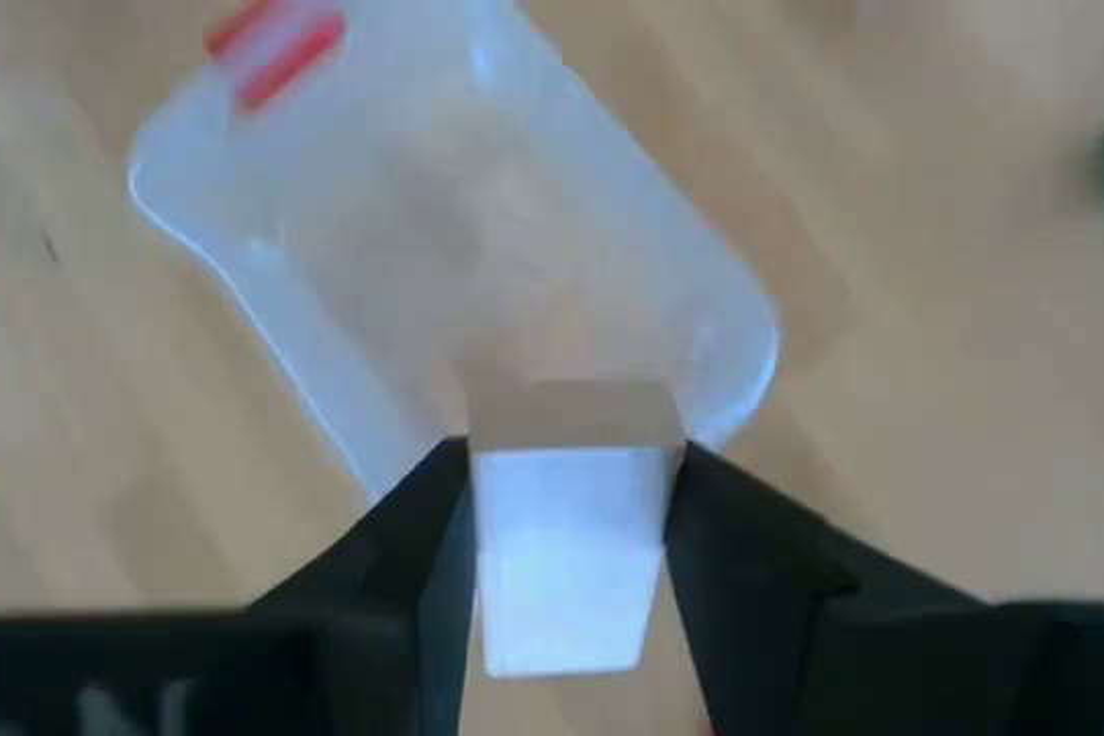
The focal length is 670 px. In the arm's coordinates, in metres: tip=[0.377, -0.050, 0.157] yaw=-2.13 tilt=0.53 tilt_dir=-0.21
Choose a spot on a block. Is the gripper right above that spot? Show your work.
Block: at (575, 440)
Spot straight below the gripper: (559, 476)
Gap right in the image ≈ 0.004 m
Gap up in the image ≈ 0.005 m
Image right, in the arm's axes = (cos(yaw), sin(yaw)) = (cos(-2.13), sin(-2.13)) = (-0.531, -0.848)
Image up, in the arm's axes = (-sin(yaw), cos(yaw)) = (0.848, -0.531)
Move = gap right × image right + gap up × image up = 0.004 × (-0.531, -0.848) + 0.005 × (0.848, -0.531) = (0.002, -0.006) m
Goal = tip + move = (0.377, -0.050) + (0.002, -0.006) = (0.379, -0.056) m
Distance to move = √(0.002² + (-0.006)²) = 0.006 m
Lined up (within 0.02 m)? 0.006 < 0.02, so yes
